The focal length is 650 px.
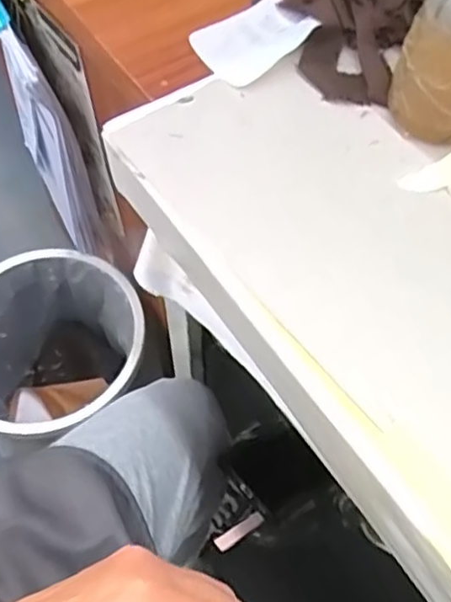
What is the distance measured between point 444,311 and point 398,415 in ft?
0.23

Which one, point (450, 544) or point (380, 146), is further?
point (380, 146)

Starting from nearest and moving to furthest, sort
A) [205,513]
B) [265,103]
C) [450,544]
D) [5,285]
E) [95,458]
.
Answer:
[450,544] < [265,103] < [95,458] < [205,513] < [5,285]

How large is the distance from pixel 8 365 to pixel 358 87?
2.477 ft

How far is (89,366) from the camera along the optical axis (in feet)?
3.42

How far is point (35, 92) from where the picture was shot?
1.983 ft

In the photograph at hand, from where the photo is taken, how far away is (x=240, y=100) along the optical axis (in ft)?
1.42

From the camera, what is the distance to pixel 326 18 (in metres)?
0.46

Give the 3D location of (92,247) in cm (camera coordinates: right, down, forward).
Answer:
(-17.6, -7.0, 86.7)

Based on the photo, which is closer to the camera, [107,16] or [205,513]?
[107,16]

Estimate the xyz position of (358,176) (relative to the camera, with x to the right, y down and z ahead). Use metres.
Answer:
(0.082, -0.077, 0.400)

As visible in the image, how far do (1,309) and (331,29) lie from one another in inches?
26.33

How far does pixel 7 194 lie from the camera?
136.5 cm

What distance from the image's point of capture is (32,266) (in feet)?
3.05

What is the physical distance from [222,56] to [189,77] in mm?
30

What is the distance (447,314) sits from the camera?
353 mm

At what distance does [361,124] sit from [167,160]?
0.13 m

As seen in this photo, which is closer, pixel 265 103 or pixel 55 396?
pixel 265 103

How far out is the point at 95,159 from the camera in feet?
2.36

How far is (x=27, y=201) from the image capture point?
132.2cm

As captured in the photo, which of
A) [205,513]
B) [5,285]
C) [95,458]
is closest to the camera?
[95,458]

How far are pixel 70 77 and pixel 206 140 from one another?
0.941 feet

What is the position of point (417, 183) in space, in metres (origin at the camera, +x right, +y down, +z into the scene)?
(0.120, -0.073, 0.402)
